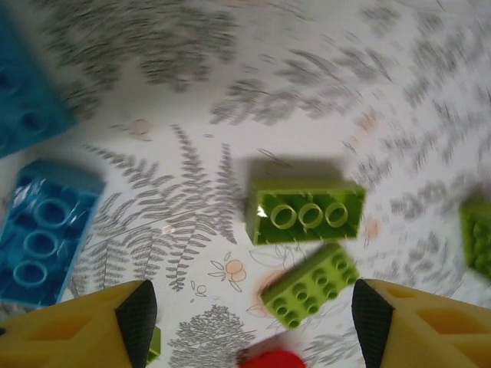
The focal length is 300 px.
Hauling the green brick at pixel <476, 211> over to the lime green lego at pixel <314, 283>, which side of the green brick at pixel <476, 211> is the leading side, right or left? left
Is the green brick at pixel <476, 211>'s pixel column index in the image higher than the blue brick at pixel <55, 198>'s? yes
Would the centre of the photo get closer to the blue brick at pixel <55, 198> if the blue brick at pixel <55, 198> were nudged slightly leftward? no
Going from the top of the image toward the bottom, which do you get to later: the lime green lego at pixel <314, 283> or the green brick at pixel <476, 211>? the lime green lego
